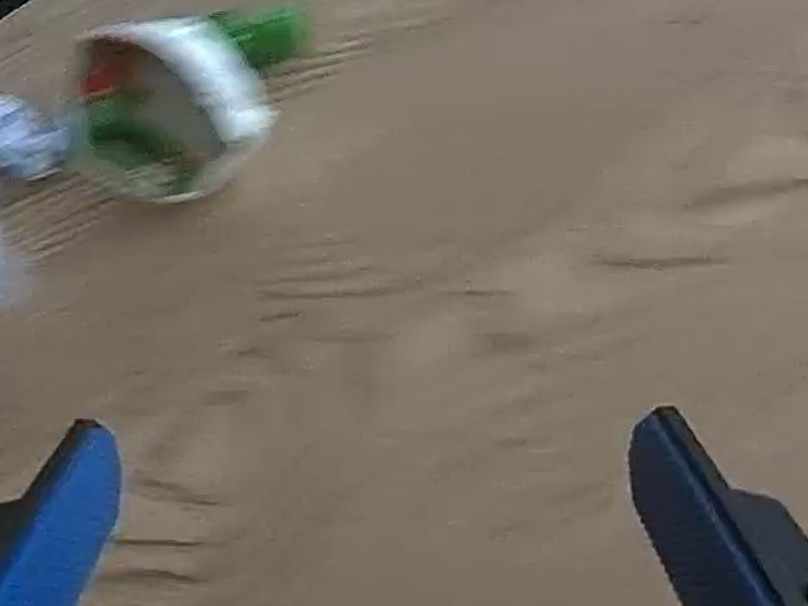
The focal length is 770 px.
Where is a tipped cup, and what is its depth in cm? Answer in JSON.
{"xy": [175, 108], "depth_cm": 28.0}
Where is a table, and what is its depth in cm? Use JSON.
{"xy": [500, 284], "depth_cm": 24.1}
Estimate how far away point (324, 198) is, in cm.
28.8
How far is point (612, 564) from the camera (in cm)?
17.9
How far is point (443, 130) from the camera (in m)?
0.287
